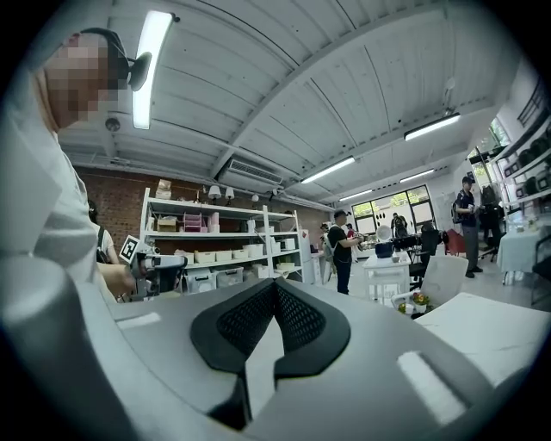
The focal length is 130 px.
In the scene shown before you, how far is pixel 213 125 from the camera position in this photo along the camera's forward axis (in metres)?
1.566

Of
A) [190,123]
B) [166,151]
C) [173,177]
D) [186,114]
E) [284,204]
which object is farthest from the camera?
[284,204]

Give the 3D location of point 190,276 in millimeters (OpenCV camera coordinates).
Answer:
(-1124, 817, 1419)

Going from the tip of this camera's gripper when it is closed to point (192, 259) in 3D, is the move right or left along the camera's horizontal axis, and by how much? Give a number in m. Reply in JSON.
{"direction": "left", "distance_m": 1.129}

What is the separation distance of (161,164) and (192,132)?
1.360 metres

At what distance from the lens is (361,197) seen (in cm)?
511.9

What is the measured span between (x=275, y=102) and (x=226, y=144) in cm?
95.0

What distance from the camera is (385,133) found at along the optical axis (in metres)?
1.809

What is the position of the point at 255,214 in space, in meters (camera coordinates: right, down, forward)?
(-0.415, -0.012, 2.501)

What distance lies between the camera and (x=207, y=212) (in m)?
1.973

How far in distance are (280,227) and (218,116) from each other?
297.9 centimetres

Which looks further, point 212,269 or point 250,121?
point 212,269

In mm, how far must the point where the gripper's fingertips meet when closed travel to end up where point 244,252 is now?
2152

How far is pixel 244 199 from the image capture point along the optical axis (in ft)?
10.419

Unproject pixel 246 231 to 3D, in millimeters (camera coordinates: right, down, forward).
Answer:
(-550, 306, 2338)

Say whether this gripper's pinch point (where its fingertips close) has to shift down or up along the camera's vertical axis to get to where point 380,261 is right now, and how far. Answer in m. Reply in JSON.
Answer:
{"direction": "down", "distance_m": 0.582}

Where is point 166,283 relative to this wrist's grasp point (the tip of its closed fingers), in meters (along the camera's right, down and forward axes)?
(-0.292, 0.135, 0.157)

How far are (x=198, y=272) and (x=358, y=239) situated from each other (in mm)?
2381

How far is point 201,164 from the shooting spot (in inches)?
93.76

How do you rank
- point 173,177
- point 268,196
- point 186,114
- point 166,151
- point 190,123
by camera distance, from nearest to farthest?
1. point 186,114
2. point 190,123
3. point 166,151
4. point 173,177
5. point 268,196

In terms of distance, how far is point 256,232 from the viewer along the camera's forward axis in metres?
2.581

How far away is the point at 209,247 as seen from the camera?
2285mm

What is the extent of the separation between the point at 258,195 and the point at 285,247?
5.066 feet

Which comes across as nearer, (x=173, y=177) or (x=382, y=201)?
(x=173, y=177)

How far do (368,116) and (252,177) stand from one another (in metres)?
2.411

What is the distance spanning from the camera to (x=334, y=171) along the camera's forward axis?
3250mm
